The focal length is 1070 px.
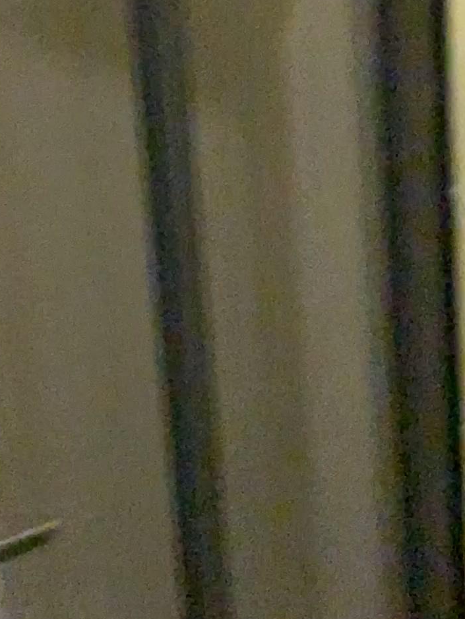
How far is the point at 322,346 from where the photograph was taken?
1.64 metres

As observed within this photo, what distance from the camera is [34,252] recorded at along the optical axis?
1.37 m

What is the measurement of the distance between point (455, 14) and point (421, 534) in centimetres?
138

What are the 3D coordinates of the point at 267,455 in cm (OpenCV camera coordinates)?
(5, 23, 174)

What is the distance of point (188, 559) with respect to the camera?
1.33 meters

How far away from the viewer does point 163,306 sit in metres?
1.22

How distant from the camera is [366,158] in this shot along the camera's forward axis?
1462 millimetres

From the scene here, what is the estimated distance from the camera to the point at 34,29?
1.32m

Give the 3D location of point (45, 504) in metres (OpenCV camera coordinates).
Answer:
(-0.25, 0.26, 1.45)

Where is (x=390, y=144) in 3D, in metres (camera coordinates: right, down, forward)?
(0.21, -0.22, 1.41)

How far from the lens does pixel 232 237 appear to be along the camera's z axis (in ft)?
5.39

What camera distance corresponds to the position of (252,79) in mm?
1595

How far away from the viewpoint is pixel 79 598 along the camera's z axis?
59.7 inches

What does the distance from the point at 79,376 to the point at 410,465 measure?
47 cm
